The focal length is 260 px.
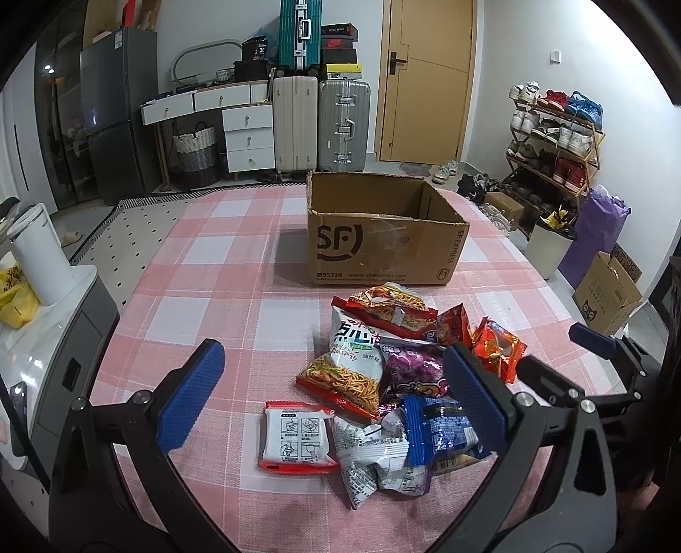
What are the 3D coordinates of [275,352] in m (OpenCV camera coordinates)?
(-0.074, 0.108, 0.316)

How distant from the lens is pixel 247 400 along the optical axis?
0.264m

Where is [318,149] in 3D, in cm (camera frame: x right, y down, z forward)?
(-14.0, -108.0, 222.9)

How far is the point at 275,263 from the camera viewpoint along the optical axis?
0.455 m

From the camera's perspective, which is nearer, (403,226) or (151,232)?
(403,226)

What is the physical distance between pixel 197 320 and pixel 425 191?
1.559 feet

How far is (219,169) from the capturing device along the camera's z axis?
7.337 feet

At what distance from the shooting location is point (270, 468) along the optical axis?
191 millimetres

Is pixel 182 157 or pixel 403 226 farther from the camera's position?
pixel 182 157

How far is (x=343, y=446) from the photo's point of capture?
18.8cm

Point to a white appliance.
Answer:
[38,255]

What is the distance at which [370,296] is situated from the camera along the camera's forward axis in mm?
286

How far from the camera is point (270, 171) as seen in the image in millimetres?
2303

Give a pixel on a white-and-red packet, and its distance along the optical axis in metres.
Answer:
(296, 438), 0.207 metres

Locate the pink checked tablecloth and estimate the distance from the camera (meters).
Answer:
(213,264), 0.451 meters

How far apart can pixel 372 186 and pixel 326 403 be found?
1.324 feet

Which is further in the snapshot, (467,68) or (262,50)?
(467,68)

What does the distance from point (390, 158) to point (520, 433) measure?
3484 mm

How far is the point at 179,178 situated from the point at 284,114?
4.056ft

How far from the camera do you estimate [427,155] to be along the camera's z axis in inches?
123.88
